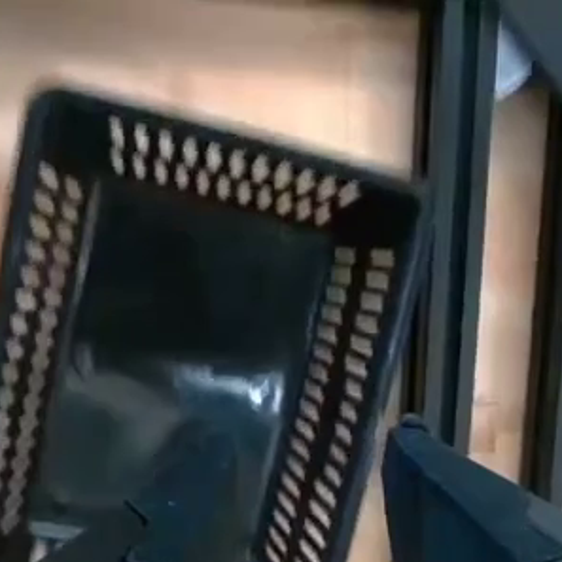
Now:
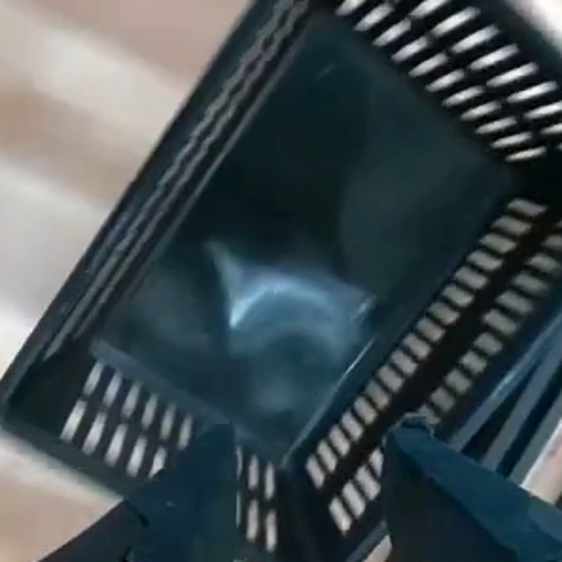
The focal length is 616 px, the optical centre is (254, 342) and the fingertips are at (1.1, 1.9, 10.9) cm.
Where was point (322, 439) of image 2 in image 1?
[270, 523]
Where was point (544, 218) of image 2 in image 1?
[357, 260]
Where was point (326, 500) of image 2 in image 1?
out of view
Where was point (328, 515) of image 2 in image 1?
out of view
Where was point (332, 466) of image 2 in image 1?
[283, 547]
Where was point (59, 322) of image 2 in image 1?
out of view
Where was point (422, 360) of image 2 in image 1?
[316, 421]
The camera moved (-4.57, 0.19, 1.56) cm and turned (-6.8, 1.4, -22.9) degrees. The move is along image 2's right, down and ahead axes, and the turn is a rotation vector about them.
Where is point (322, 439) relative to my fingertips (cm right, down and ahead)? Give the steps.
In image 1: (270, 523)
Lens distortion: small
Corrected for the turn = (270, 523) rotated by (6.8, -1.4, 22.9) degrees = (199, 437)
Shift in x = 199 - 322 = -123 px
Pixels from centre = 199 - 254 = -55 px
Depth = (focal length * move right - pixels from centre * move ahead) / shift = (616 * (-4.57) - (-55) * 1.56) / (-123) = (-2815.12 - (-85.8)) / (-123) = -2729.32 / (-123) = 22.2 cm
Right of the camera = (x - centre x) * depth / focal length = (322 - 254) * 22.2 / 616 = 2.5 cm
Down from the camera = (y - centre y) * depth / focal length = (439 - 342) * 22.2 / 616 = 3.5 cm
From the fingertips = (right, down, depth) - fingertips = (2.5, 3.5, 22.2) - (1.1, 1.9, 10.9) = (1.4, 1.6, 11.3) cm
Is that point where the fingertips would close? no
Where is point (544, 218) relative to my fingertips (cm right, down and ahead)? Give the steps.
In image 1: (357, 260)
Lens distortion: small
Corrected for the turn = (357, 260) rotated by (6.8, -1.4, 22.9) degrees = (382, 231)
Shift in x = 382 - 544 = -162 px
Pixels from centre = 382 - 254 = 128 px
Depth = (focal length * move right - pixels from centre * move ahead) / shift = (616 * (-4.57) - 128 * 1.56) / (-162) = (-2815.12 - 199.68) / (-162) = -3014.8 / (-162) = 18.6 cm
Right of the camera = (x - centre x) * depth / focal length = (544 - 254) * 18.6 / 616 = 8.8 cm
Down from the camera = (y - centre y) * depth / focal length = (218 - 342) * 18.6 / 616 = -3.7 cm
From the fingertips = (right, down, depth) - fingertips = (8.8, -3.7, 18.6) - (1.1, 1.9, 10.9) = (7.7, -5.6, 7.7) cm
Is that point where the fingertips would close? no
